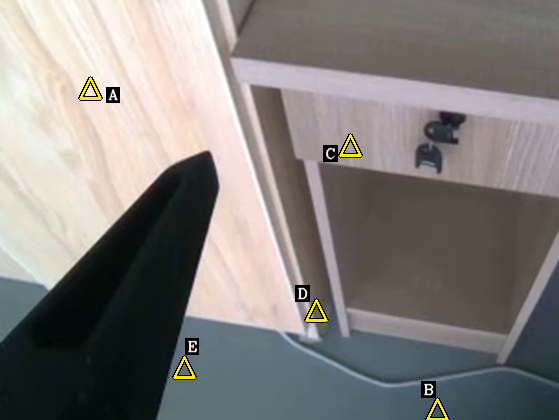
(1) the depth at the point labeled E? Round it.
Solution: About 1.12m.
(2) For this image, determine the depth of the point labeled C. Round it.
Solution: About 0.56m.
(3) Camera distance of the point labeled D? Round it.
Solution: About 0.99m.
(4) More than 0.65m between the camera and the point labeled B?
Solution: Yep.
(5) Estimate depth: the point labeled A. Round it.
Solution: About 0.58m.
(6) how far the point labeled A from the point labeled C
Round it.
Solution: About 0.24m.
